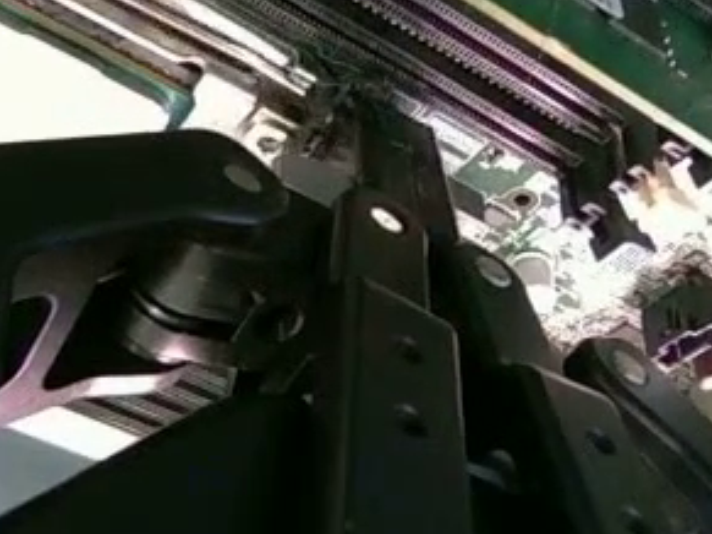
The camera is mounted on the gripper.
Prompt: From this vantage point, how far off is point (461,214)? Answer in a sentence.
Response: Along the camera's viewing axis, point (461,214) is 16.9 cm out.

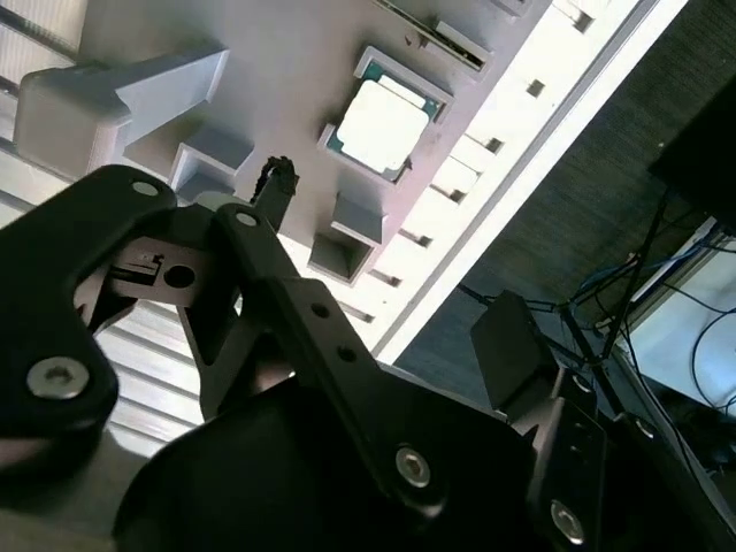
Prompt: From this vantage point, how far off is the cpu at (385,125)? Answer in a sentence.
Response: Along the camera's viewing axis, the cpu at (385,125) is 26.0 cm out.

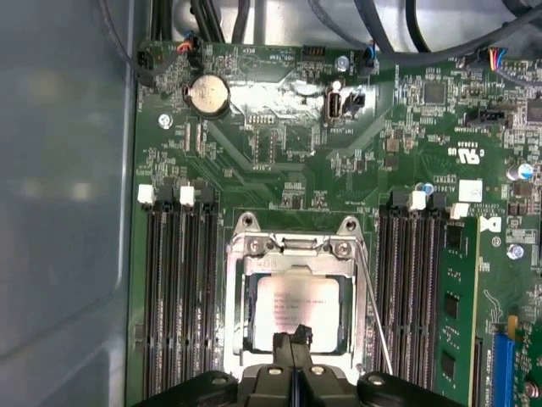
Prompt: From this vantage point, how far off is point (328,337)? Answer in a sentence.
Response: Along the camera's viewing axis, point (328,337) is 17.7 cm out.

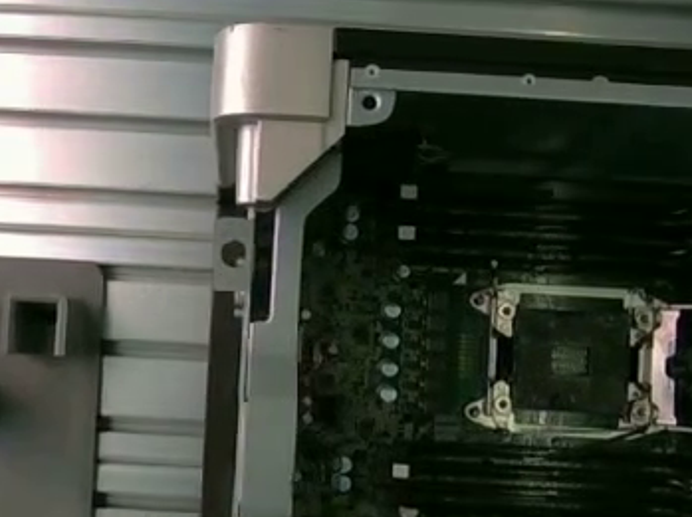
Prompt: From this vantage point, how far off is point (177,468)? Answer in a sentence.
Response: Along the camera's viewing axis, point (177,468) is 39.4 cm out.

